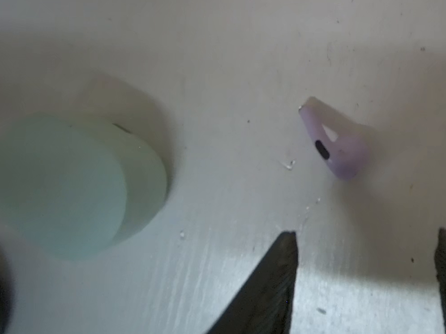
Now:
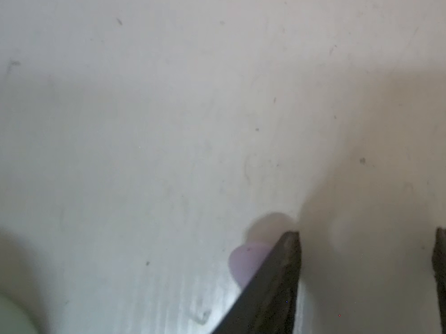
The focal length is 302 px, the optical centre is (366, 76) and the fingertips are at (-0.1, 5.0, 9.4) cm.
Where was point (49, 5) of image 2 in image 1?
out of view
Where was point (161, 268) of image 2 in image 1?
[259, 125]
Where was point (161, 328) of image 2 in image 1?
[258, 171]
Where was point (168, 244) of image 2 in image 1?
[265, 109]
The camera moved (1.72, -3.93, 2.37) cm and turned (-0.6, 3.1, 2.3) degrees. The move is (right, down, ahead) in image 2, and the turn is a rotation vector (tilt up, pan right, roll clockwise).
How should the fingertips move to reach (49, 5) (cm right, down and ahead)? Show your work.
In image 1: out of view, so can't triangulate
Estimated depth ≈ 10.8 cm
Right of the camera ≈ -11.4 cm
Down from the camera ≈ -2.4 cm
Offset = (right, down, depth) - fingertips = (-11.4, -2.4, 10.8) - (-0.1, 5.0, 9.4) = (-11.3, -7.4, 1.4) cm
Between the fingers? no
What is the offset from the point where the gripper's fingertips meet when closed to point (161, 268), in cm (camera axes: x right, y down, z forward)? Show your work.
In image 1: (259, 125)
Lens distortion: small
Without the rotation = (259, 125) rotated by (0.6, -3.1, -2.3) degrees = (242, 127)
Disparity in y = 127 - 268 = -141 px
Pixels from centre = 127 - 76 = 51 px
Depth = (focal length · move down - pixels from centre · move ahead) / disparity = (302 · (-3.93) - 51 · 2.37) / (-141) = (-1186.86 - 120.87) / (-141) = -1307.73 / (-141) = 9.3 cm
Right of the camera ≈ -6.3 cm
Down from the camera ≈ 5.6 cm
Offset = (right, down, depth) - fingertips = (-6.3, 5.6, 9.3) - (-0.1, 5.0, 9.4) = (-6.2, 0.6, -0.1) cm
Between the fingers? no
